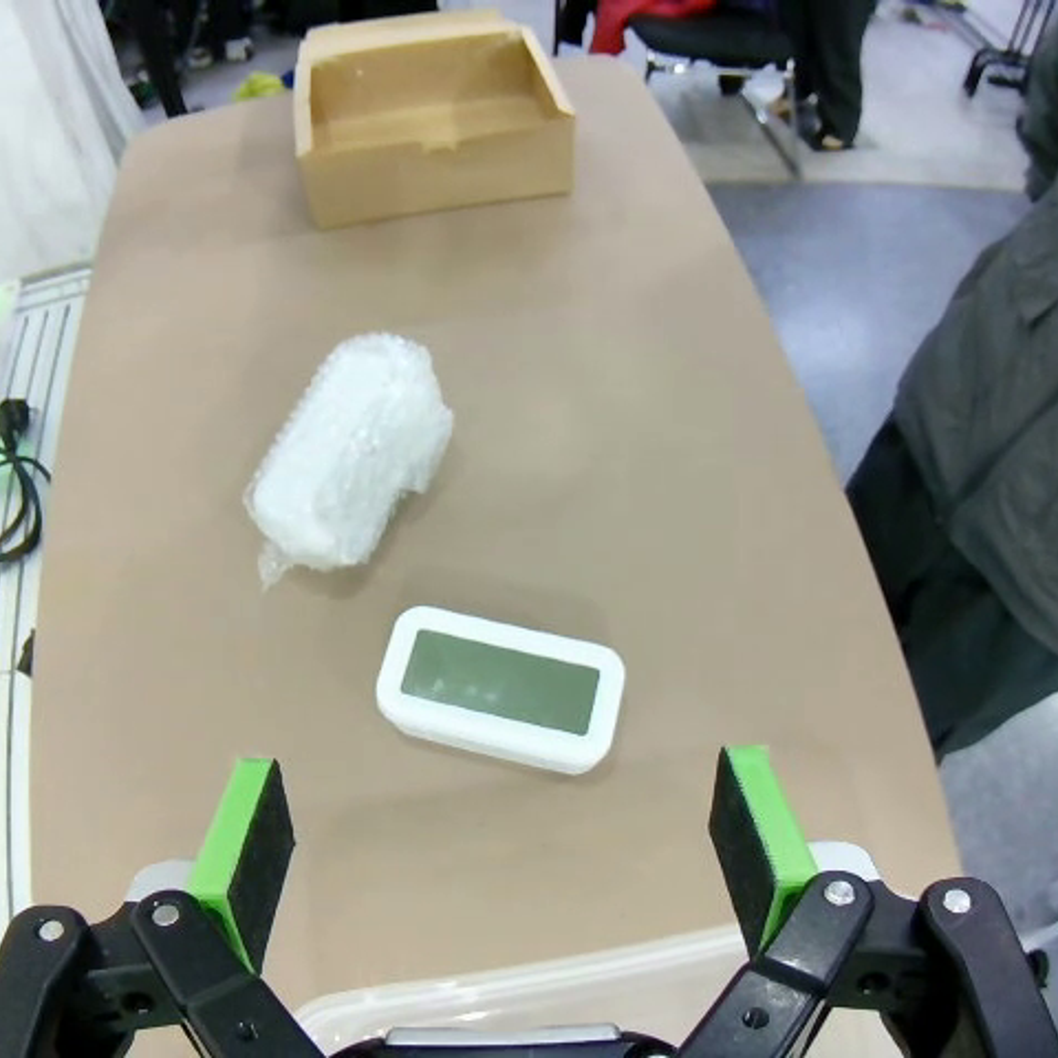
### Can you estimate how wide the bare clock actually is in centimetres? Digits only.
7.3

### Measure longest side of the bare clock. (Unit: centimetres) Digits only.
13.5

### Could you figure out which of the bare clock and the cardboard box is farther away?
cardboard box

